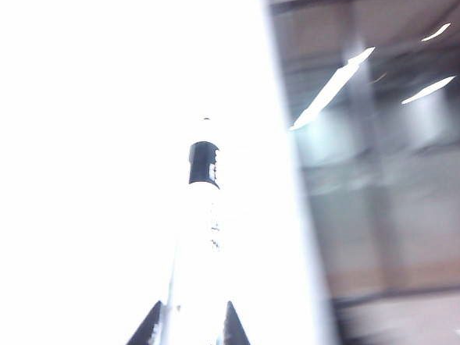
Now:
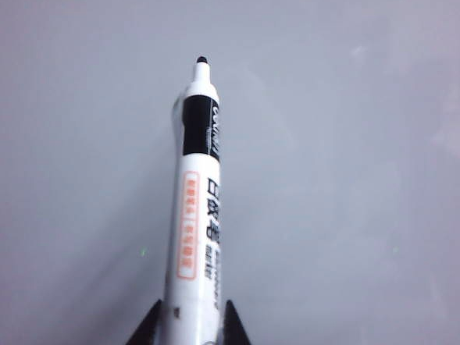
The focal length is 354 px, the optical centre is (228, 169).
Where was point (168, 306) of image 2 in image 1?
on the gripper
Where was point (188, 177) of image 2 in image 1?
moved
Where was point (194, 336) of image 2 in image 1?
moved
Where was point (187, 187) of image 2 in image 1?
moved
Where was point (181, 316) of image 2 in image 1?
moved
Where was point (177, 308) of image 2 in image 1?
on the gripper
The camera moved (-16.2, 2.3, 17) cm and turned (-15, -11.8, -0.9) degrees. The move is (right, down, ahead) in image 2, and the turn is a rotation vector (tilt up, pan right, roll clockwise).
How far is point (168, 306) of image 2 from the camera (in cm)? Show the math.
In image 1: it moves with the camera, so can't triangulate
Depth by eye ≈ 8.7 cm
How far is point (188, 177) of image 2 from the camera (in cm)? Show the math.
In image 1: it moved, so can't triangulate
Depth by eye ≈ 10.3 cm
